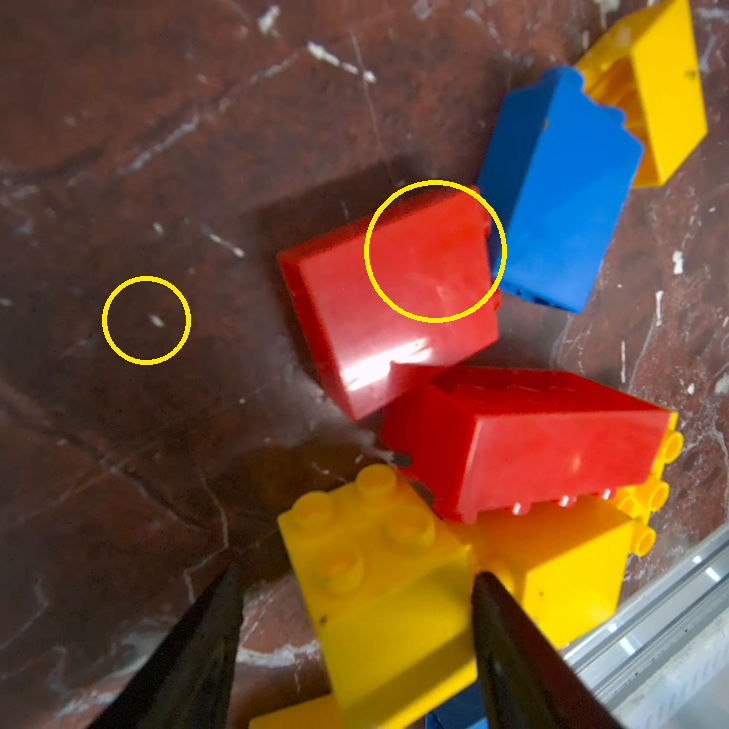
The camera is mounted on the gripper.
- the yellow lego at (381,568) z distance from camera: 8.0 cm
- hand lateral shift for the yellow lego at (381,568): 0.6 cm to the right
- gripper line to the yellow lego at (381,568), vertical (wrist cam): 1.8 cm up
